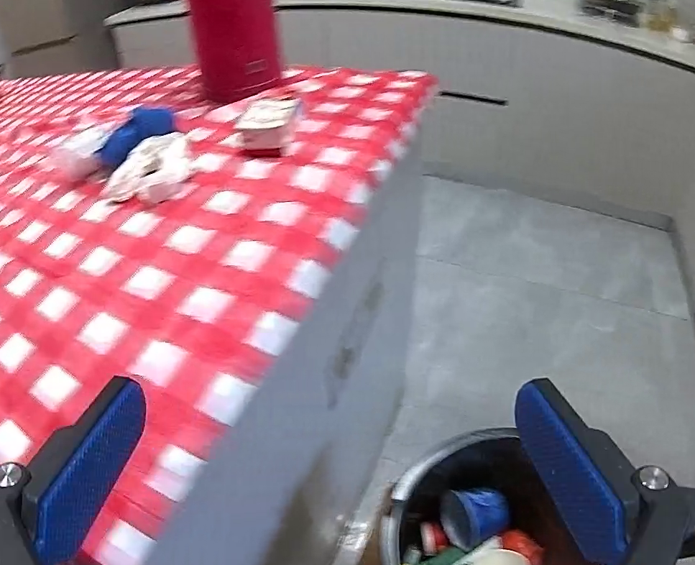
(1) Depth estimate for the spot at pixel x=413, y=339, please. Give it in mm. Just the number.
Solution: 1335
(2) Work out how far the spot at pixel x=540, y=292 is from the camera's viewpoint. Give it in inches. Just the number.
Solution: 56.7
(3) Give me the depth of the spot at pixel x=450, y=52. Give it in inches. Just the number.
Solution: 59.2
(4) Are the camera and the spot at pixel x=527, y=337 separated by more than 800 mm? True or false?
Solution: True
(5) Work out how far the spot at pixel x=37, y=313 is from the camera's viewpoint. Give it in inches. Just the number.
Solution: 11.6
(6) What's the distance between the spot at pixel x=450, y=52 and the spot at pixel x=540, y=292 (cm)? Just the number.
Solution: 96.4
